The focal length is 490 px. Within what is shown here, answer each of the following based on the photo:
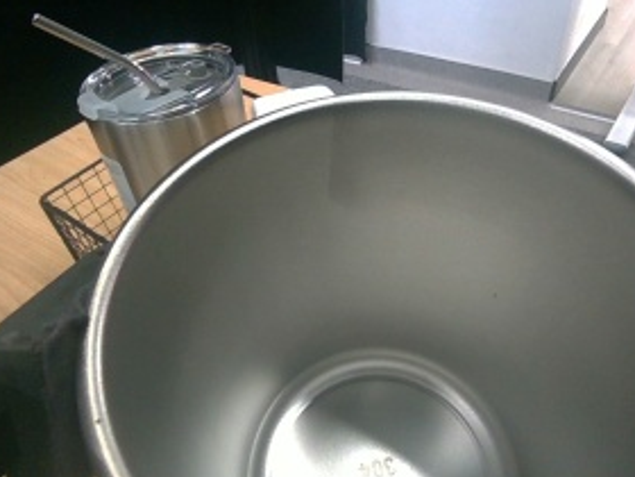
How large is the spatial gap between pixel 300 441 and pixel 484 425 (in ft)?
0.126

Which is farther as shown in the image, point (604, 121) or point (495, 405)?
point (604, 121)

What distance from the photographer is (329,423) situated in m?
0.105

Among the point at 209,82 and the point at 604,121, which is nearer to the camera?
the point at 209,82

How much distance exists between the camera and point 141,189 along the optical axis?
0.280 meters

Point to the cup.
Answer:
[429, 296]

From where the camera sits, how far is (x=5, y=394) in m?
0.063

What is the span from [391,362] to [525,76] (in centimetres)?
190.1

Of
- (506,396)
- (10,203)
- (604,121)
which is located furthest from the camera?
(604,121)

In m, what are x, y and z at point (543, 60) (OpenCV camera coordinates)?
(0.800, -0.631, 1.686)

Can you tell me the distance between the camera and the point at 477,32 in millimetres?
1756

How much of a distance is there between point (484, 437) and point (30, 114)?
45.55 inches

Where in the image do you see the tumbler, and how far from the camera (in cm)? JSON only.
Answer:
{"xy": [164, 114], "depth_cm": 25.6}

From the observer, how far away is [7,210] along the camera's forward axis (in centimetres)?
48.4

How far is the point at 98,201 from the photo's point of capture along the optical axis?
1.572 ft

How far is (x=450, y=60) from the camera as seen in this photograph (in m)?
1.877

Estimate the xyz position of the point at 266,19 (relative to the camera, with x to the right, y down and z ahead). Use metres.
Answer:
(-0.158, -0.689, 1.540)

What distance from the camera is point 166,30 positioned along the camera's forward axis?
4.224 ft

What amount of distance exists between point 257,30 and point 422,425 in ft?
5.388
